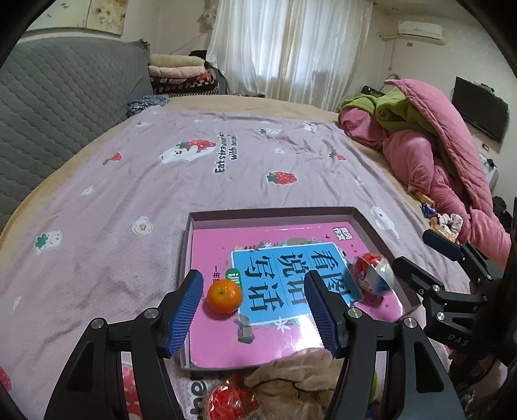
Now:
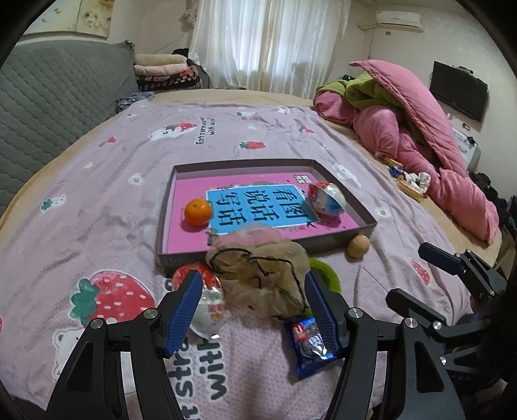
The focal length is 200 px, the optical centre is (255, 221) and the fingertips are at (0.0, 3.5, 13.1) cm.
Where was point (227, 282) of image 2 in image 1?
[266, 397]
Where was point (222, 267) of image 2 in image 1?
[264, 390]
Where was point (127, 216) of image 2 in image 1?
[133, 283]
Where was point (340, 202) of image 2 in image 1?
[389, 282]
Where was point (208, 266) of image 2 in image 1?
[248, 387]
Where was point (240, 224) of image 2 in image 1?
[276, 309]
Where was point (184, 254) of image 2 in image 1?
[215, 370]
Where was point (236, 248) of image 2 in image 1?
[282, 379]
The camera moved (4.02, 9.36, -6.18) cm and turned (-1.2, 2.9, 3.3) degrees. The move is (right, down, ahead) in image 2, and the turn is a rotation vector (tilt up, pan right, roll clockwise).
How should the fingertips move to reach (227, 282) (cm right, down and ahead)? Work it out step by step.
Match in image 1: (266, 397)
Lens distortion: too large to triangulate
Depth ≈ 18.8 cm
Right of the camera ≈ -2.7 cm
Down from the camera ≈ 5.9 cm
From the fingertips = (right, down, depth) - fingertips = (-2.7, 5.9, 18.8) - (0.0, 3.5, 13.1) = (-2.7, 2.4, 5.7) cm
Would closing now pinch that exact spot? no
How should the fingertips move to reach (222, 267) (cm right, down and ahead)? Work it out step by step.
Match in image 1: (264, 390)
Lens distortion: too large to triangulate
Depth ≈ 19.0 cm
Right of the camera = (x - centre x) × depth / focal length = (222 - 255) × 19.0 / 200 = -3.1 cm
Down from the camera = (y - centre y) × depth / focal length = (267 - 221) × 19.0 / 200 = 4.4 cm
From the fingertips = (right, down, depth) - fingertips = (-3.1, 4.4, 19.0) - (0.0, 3.5, 13.1) = (-3.1, 0.9, 5.9) cm
Would closing now pinch that exact spot? no
